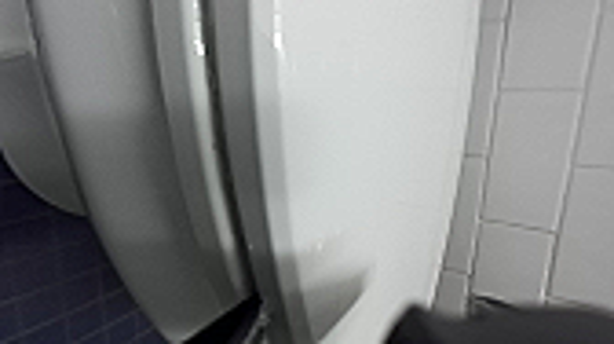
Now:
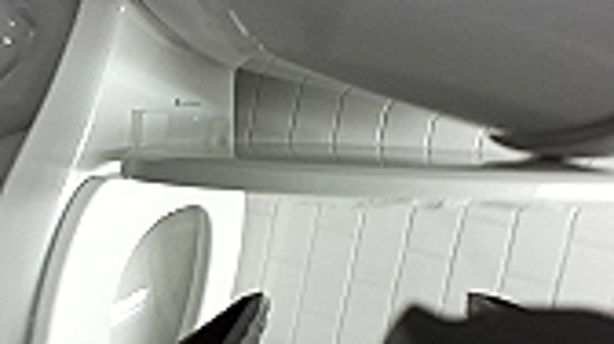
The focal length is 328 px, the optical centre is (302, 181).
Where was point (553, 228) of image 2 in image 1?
out of view
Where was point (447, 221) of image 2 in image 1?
out of view
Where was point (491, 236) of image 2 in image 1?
out of view
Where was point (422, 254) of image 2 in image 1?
out of view
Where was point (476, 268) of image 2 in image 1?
out of view
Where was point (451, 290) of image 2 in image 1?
out of view
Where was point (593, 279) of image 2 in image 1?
out of view
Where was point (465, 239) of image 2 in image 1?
out of view
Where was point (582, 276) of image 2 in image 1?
out of view
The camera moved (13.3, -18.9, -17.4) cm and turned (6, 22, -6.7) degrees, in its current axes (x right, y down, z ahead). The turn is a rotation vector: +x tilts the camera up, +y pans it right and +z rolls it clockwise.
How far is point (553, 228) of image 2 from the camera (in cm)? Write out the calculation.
Same point in image 1: out of view, so can't triangulate
Depth: about 52.8 cm
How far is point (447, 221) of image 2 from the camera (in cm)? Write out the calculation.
Same point in image 1: out of view, so can't triangulate
Depth: about 57.6 cm
